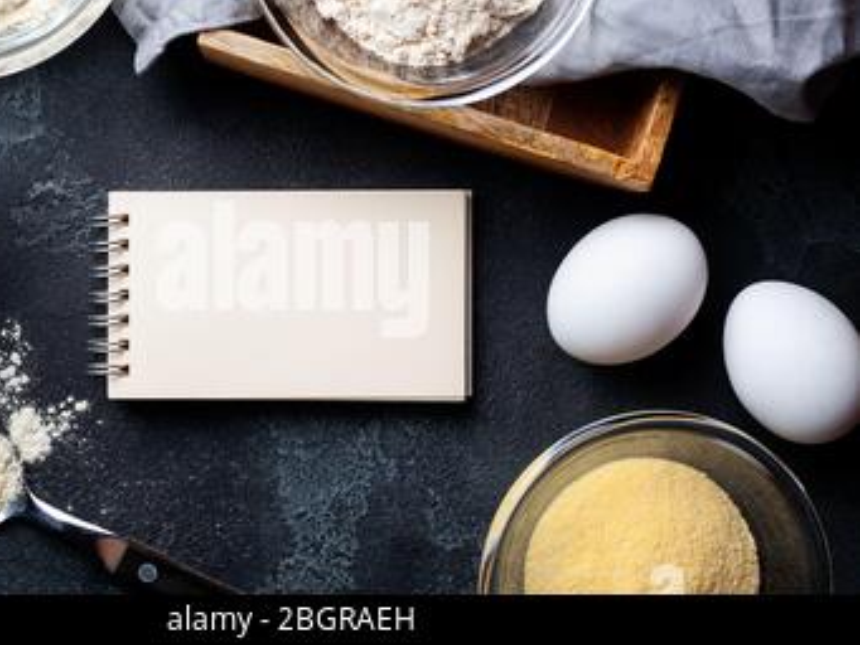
Looking at the picture, what's the actual width of the spiral notebook? A rough figure will do. Tell me briefly. Answer: I'd estimate 7 cm.
How wide is the white egg near (626, 291), for grasping purposes? A rough figure will do. Tell me briefly. Answer: My estimate is 4 cm.
Guess the length of the spiral notebook. A rough figure will do. Tell me briefly. Answer: Around 13 cm, longest side.
I need the actual distance from the white egg near (626, 291) to the glass bowl of cornmeal near (656, 515), not the on-screen one. A rough figure will do. Tell me briefly. Answer: Around 7 cm.
Let me know the length of the glass bowl of cornmeal near (656, 515). A rough figure will do. Tell me briefly. Answer: Maybe 11 cm.
How much is the distance from the metal spoon near (46, 515) to the glass bowl near (687, 447)? A rough figure will do. Tell me briefly. Answer: I get 22 cm.
